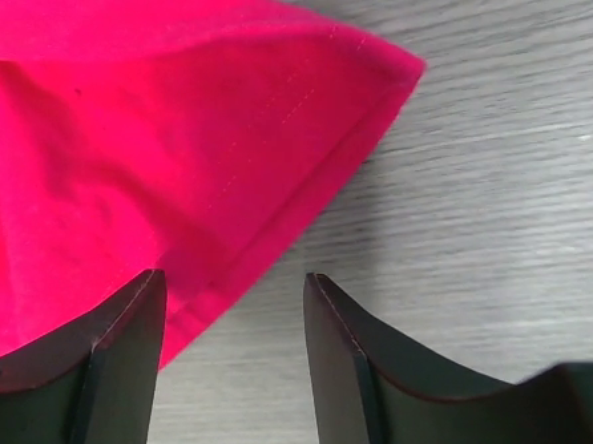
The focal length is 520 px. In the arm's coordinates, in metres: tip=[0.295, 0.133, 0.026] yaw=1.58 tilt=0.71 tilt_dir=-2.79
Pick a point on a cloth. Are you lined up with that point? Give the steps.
Cloth: pixel (57, 113)
Where the gripper would land if lowered straight down: (240, 278)
Gap right in the picture ≈ -0.056 m
Gap up in the picture ≈ 0.049 m
Picture right, in the arm's axes = (cos(yaw), sin(yaw)) = (cos(1.58), sin(1.58)) = (-0.009, 1.000)
Picture up, in the arm's axes = (-sin(yaw), cos(yaw)) = (-1.000, -0.009)
Move = gap right * picture right + gap up * picture up = -0.056 * (-0.009, 1.000) + 0.049 * (-1.000, -0.009) = (-0.048, -0.056) m
Target = tip + move = (0.295, 0.133) + (-0.048, -0.056) = (0.247, 0.077) m
Distance to move = sqrt((-0.048)^2 + (-0.056)^2) = 0.074 m
Lined up (within 0.02 m)? 0.074 >= 0.02, so no
